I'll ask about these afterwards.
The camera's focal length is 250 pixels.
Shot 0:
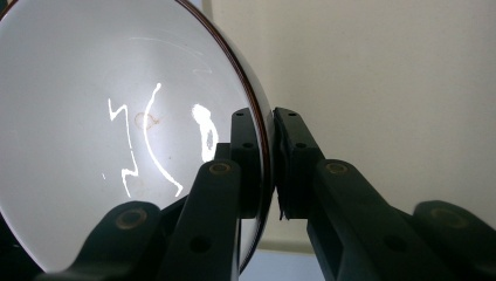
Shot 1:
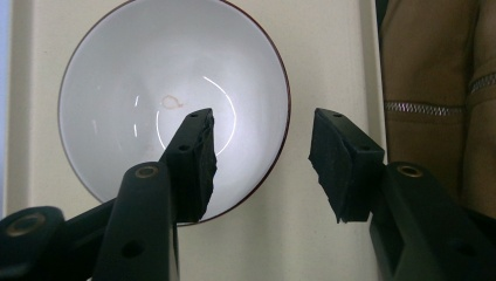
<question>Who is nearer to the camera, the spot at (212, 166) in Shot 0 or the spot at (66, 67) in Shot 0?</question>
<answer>The spot at (212, 166) in Shot 0 is closest.</answer>
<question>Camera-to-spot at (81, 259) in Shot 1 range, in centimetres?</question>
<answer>It's 6.1 cm away.</answer>
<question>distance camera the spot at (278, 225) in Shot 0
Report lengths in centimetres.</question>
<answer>27.1 cm or so.</answer>
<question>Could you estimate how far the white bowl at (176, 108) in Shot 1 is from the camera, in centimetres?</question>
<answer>Somewhere near 18.3 cm.</answer>
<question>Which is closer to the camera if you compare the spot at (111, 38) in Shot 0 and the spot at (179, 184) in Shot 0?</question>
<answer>The spot at (111, 38) in Shot 0 is closer.</answer>
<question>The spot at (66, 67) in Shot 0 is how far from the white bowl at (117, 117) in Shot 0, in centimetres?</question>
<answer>3.8 cm or so.</answer>
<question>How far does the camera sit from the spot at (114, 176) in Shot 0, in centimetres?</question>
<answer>It's roughly 16.9 cm from the lens.</answer>
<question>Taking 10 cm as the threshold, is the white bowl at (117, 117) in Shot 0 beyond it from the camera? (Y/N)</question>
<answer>Y</answer>
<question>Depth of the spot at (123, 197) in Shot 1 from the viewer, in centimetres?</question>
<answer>The spot at (123, 197) in Shot 1 sits about 6.3 cm away.</answer>
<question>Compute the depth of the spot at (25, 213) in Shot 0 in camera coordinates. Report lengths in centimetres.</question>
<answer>It's roughly 16.0 cm from the lens.</answer>
